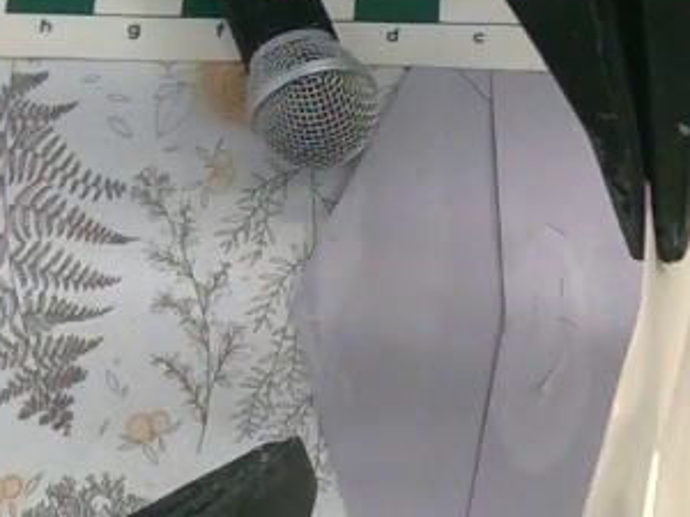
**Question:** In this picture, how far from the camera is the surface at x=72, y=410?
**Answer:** About 42.1 cm

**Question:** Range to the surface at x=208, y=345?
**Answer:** About 41.9 cm

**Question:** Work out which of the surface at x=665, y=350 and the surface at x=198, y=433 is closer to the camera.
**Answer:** The surface at x=665, y=350

